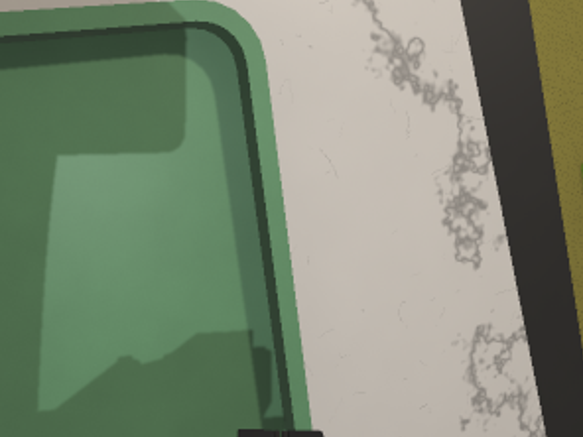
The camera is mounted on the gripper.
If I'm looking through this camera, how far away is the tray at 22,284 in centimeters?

In this image, the depth of the tray at 22,284 is roughly 18.8 cm.

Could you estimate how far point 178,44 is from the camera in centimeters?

From where the picture was taken, point 178,44 is about 19.6 cm away.

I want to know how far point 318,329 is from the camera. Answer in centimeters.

The distance from the camera to point 318,329 comes out to 23.9 cm.

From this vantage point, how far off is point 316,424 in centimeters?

In this image, the depth of point 316,424 is roughly 24.6 cm.

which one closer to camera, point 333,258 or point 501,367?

When point 333,258 and point 501,367 are compared by distance to the camera, the closer is point 333,258.

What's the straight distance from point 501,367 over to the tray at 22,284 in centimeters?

The tray at 22,284 lies at a distance from point 501,367 of about 22.8 cm.

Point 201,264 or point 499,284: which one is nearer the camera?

For point 201,264 versus point 499,284, closer to the camera is point 201,264.

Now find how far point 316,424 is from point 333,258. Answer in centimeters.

Point 333,258 and point 316,424 sit about 7.5 cm from each other.

